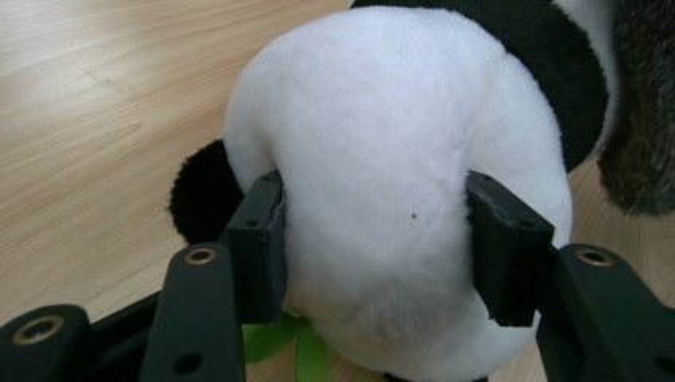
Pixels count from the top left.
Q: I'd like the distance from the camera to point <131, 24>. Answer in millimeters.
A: Around 227 millimeters.
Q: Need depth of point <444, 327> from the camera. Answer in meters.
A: Around 0.088 meters.
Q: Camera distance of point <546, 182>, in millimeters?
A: Around 98 millimeters.
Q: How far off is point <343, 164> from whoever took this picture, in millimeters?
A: Around 80 millimeters.
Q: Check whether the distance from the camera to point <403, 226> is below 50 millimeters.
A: No.
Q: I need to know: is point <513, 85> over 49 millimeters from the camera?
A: Yes.
